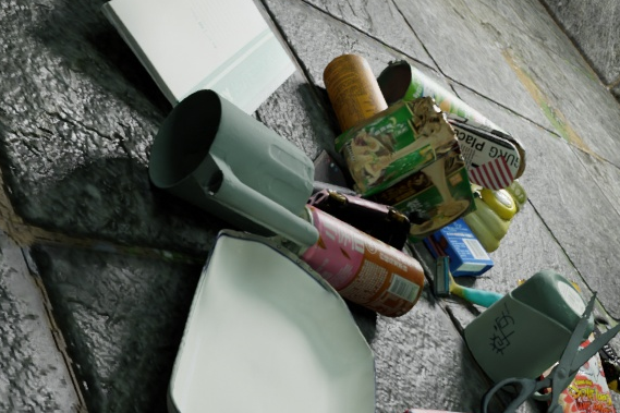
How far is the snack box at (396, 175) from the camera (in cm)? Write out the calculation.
Opposite edges: (381, 112), (439, 228)
Real size ~ 13.4 cm
Size in the image = sqrt((439 - 381)**2 + (228 - 112)**2) = 130 px
Focal length ~ 1000 px
Depth = focal length * real size / size in the image = 1000 * 13.4 / 130 = 103.1 cm
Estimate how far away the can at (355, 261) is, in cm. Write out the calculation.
Opposite edges: (307, 248), (415, 304)
Real size ~ 10.3 cm
Size in the image = sqrt((415 - 307)**2 + (304 - 248)**2) = 122 px
Depth = focal length * real size / size in the image = 1000 * 10.3 / 122 = 84.4 cm
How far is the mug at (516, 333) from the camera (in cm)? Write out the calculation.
Opposite edges: (480, 368), (578, 291)
Real size ~ 12.3 cm
Size in the image = sqrt((578 - 480)**2 + (368 - 291)**2) = 125 px
Depth = focal length * real size / size in the image = 1000 * 12.3 / 125 = 98.4 cm
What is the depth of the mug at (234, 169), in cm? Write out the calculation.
Opposite edges: (149, 153), (318, 235)
Real size ~ 14.3 cm
Size in the image = sqrt((318 - 149)**2 + (235 - 153)**2) = 188 px
Depth = focal length * real size / size in the image = 1000 * 14.3 / 188 = 76.1 cm
